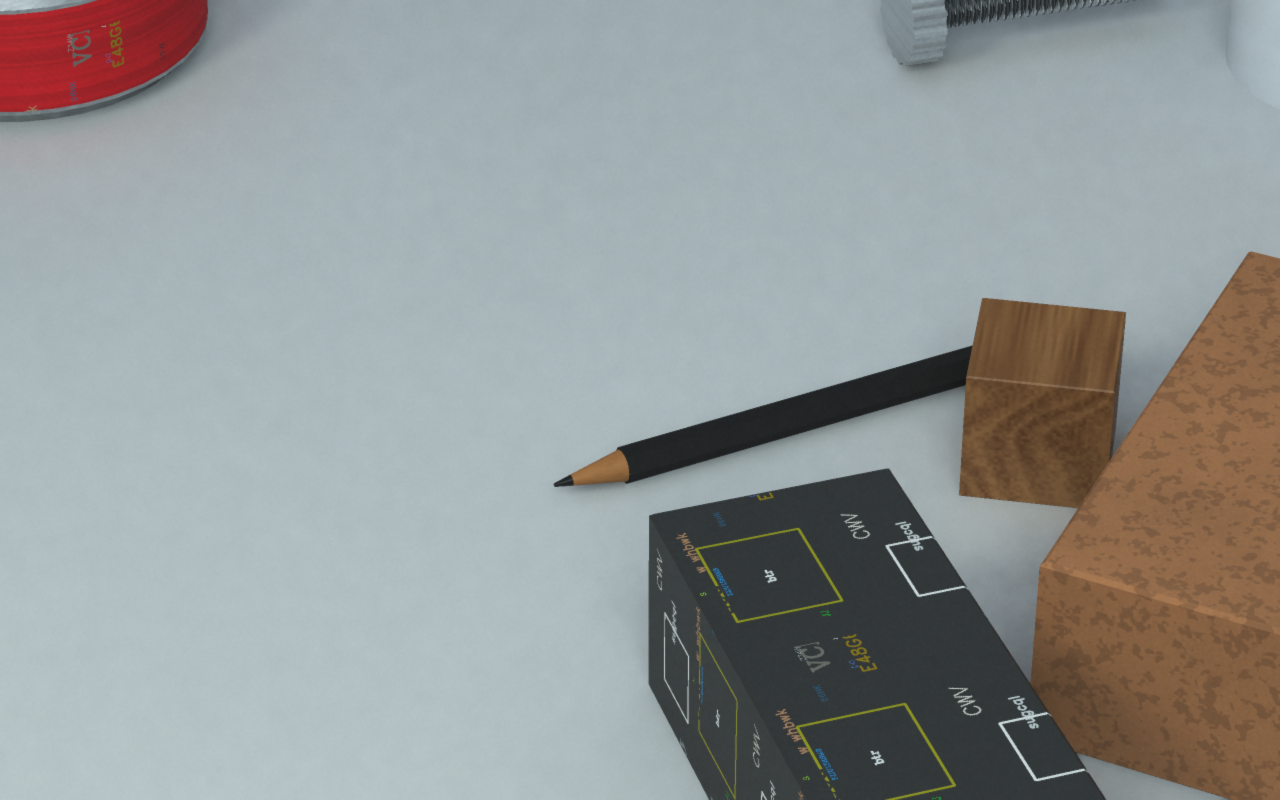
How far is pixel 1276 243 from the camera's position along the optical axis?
2.650 feet

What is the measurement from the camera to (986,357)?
28.36 inches

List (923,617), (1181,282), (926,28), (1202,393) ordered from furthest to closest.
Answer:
(926,28) → (1181,282) → (1202,393) → (923,617)

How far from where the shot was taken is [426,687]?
0.682 meters

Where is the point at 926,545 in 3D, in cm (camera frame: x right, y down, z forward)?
(5.0, 2.5, 65.2)

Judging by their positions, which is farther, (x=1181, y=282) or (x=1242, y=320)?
(x=1181, y=282)

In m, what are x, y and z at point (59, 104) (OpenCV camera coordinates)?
(-0.132, -0.067, 0.845)

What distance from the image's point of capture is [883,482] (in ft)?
2.188

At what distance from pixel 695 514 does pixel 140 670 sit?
0.110m

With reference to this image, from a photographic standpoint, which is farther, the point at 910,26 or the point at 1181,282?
the point at 910,26

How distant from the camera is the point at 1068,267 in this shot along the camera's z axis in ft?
2.624

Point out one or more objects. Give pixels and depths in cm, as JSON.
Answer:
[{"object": "block", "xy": [1040, 401], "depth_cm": 71.5}]

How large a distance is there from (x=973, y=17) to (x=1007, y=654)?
0.276 meters

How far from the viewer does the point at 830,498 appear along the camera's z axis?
0.663 m

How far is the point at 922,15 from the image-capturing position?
0.856 meters

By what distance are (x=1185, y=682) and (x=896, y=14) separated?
263 mm

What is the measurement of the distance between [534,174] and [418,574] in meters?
0.148

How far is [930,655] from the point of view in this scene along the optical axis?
0.626 metres
